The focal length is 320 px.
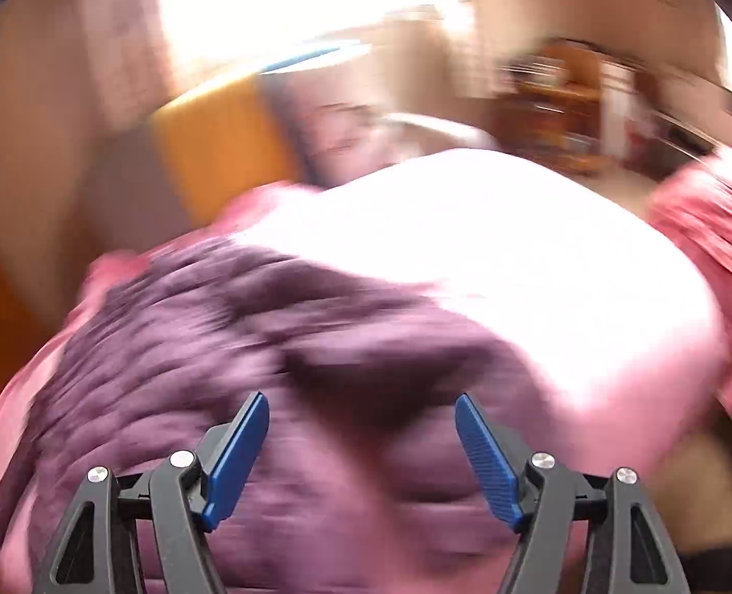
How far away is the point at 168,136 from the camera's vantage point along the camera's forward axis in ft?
2.661

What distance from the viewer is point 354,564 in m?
0.130

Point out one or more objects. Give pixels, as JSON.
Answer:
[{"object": "pink bed cover", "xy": [540, 270]}, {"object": "reddish-pink cloth", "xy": [721, 231]}]

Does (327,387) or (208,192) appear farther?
(208,192)

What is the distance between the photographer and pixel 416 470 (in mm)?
168

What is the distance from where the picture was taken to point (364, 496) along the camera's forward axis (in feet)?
0.544

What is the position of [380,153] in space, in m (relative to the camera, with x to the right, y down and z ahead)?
(0.052, -0.478, 0.968)

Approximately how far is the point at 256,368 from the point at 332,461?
0.100 metres

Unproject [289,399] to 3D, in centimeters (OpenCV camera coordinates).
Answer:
(-5.8, 7.7, 22.4)

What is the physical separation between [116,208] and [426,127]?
3.530 feet

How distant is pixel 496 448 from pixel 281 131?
111.2 cm

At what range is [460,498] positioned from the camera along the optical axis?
151mm

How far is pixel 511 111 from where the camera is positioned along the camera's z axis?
55.28 inches

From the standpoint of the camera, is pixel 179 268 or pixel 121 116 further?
pixel 121 116

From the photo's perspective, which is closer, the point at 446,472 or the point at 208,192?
the point at 446,472

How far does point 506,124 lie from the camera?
1.490 meters

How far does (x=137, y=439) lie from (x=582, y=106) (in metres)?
2.022

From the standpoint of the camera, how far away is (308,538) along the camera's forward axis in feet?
0.472
